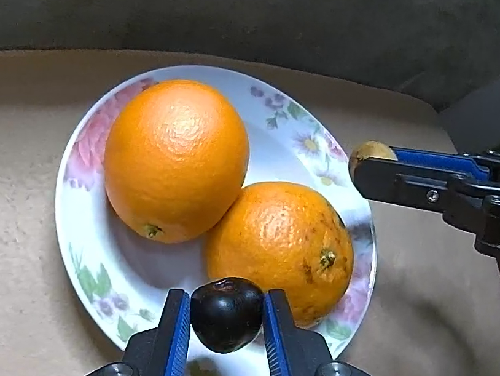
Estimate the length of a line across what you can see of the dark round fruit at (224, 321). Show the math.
Physical span ≈ 2.4 cm
Edges: (222, 353), (229, 277)
Span in the image = √((229 - 222)² + (353 - 277)²) = 76 px
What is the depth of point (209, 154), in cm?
14.8
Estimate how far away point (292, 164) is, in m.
0.233
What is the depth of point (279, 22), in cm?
22.1
